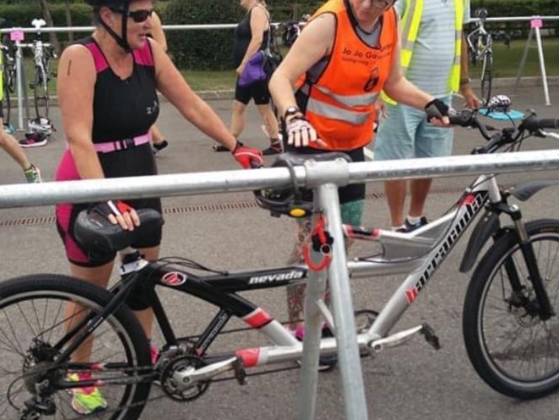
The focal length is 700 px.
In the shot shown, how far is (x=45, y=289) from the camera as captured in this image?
245cm

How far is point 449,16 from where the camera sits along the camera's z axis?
14.0 feet

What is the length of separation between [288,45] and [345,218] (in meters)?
6.05

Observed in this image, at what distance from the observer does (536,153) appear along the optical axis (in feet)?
6.64

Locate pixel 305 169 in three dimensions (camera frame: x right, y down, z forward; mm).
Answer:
(69, -108, 1847)

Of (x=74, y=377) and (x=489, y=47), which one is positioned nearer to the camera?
(x=74, y=377)

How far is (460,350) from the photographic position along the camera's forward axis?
3.48 metres

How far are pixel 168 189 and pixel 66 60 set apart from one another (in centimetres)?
107

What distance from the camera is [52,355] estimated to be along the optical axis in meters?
2.57

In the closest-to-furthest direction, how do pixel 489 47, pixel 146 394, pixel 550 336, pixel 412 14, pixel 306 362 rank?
1. pixel 306 362
2. pixel 146 394
3. pixel 550 336
4. pixel 412 14
5. pixel 489 47

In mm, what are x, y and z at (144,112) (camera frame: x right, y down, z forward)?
(-538, -388, 2792)

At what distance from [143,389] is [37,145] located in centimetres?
605

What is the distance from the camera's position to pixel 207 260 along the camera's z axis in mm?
4718

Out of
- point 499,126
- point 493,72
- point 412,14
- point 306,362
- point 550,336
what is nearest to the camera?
point 306,362

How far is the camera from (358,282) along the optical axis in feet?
13.8

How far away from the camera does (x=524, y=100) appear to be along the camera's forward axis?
10.9m

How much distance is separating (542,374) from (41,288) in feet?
7.33

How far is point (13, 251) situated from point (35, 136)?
3.63 m

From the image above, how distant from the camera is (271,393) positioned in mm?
3149

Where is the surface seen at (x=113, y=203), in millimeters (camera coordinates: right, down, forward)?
(-539, -22, 2276)

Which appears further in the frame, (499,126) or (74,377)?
(499,126)

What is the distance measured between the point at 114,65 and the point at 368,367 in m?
1.81

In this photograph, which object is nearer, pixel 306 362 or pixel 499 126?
pixel 306 362
